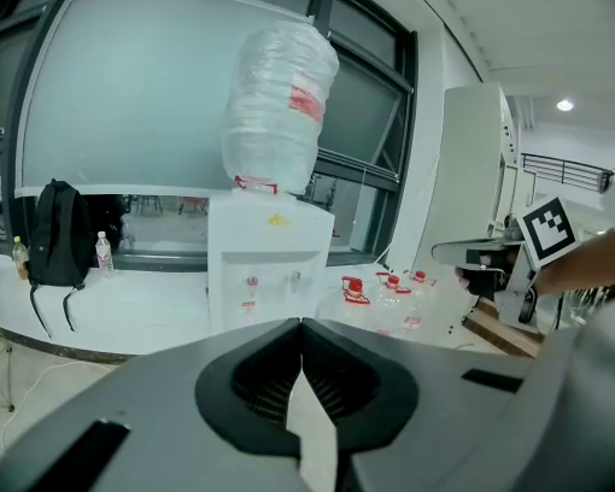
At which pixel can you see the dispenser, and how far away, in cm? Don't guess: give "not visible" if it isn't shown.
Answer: (x=268, y=268), 45.0 cm
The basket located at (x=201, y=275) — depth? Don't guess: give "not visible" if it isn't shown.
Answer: not visible
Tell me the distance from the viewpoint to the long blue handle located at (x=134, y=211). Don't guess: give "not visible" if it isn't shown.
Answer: not visible
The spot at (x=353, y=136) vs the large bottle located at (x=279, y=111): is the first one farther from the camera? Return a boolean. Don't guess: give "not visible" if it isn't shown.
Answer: True
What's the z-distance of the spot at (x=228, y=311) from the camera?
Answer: Roughly 42.8 cm.
